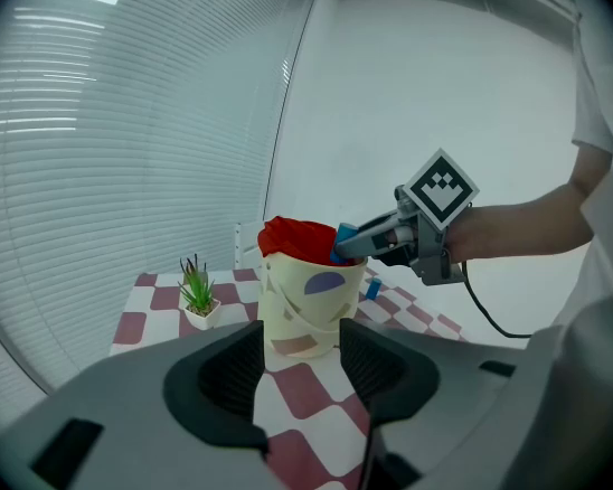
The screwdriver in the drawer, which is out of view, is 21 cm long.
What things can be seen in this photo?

There is a cream bucket with red cloth in it, a small potted plant, blue blocks, a checkered tablecloth, window blinds, and a person's arm with a hand-held gripper.

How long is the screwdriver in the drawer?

21 cm

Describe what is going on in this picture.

A person is using a hand-held gripper to hold a blue object at the rim of a cream bucket with red cloth in it, on a checkered table.

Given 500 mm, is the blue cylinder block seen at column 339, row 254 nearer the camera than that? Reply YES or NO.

YES

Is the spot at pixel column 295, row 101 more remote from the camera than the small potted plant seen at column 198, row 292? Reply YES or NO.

YES

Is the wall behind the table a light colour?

Yes, the wall is white.

